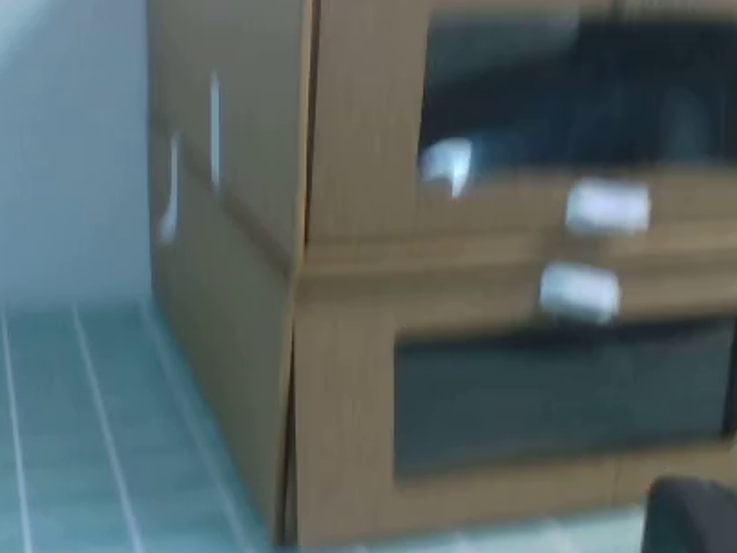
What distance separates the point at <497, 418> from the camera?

20.0 in

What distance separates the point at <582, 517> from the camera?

20.5 in

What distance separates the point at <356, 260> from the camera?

17.8 in

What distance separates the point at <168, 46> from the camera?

25.3 in

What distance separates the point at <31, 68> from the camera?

27.4 in

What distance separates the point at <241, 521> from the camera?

19.6 in

